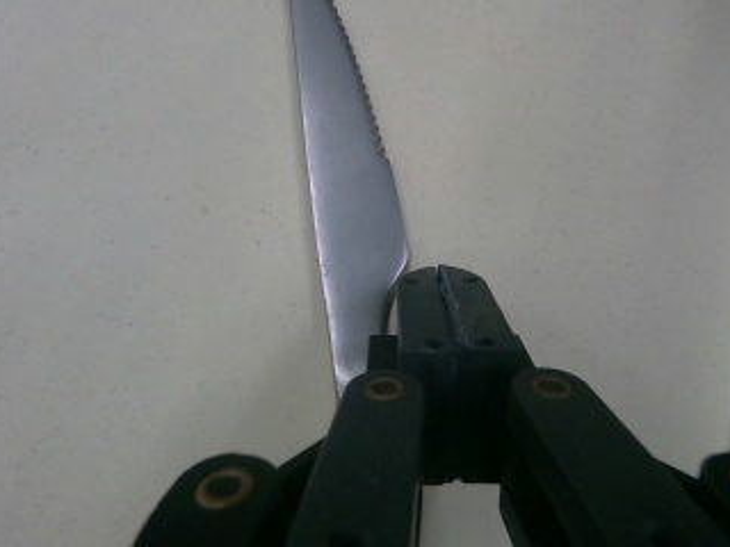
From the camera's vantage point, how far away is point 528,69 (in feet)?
0.454

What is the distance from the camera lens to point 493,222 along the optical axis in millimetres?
126

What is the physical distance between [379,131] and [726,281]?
102 mm

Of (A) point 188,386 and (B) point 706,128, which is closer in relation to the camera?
(A) point 188,386

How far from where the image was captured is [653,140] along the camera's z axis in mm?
136

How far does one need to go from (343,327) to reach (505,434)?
4.4 cm

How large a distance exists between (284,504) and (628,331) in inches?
3.96

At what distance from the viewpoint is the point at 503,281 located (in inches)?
4.82

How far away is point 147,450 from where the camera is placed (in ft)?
0.350

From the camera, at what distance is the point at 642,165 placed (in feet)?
0.439

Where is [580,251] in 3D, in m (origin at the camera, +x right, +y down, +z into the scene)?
(0.056, -0.006, 0.126)

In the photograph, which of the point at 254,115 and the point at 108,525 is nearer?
the point at 108,525

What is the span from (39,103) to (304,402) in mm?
96

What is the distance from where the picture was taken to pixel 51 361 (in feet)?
0.360

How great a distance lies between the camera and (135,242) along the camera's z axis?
118 mm

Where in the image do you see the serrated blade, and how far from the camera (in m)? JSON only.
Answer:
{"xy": [354, 194], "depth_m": 0.125}

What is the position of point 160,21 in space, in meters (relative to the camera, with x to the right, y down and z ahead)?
(-0.053, -0.066, 0.132)
